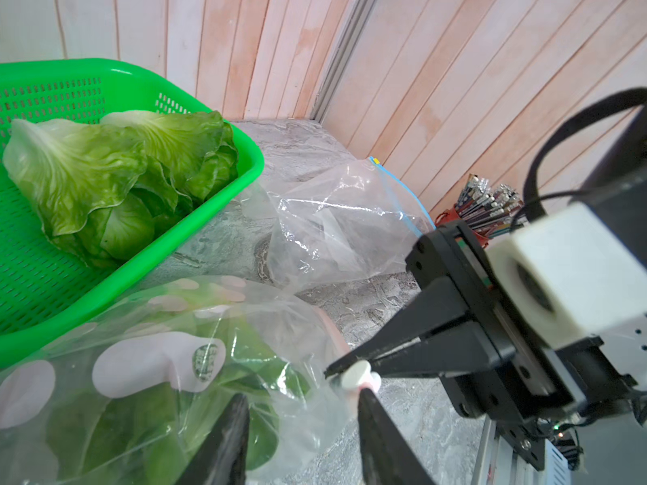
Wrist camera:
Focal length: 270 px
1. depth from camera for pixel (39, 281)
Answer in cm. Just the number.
24.2
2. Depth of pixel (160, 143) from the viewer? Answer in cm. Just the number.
31.6
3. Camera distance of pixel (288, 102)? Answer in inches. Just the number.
29.6
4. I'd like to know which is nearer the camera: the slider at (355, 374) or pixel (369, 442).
pixel (369, 442)
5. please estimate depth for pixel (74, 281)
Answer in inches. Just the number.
10.1
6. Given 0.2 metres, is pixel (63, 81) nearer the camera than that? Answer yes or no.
No.
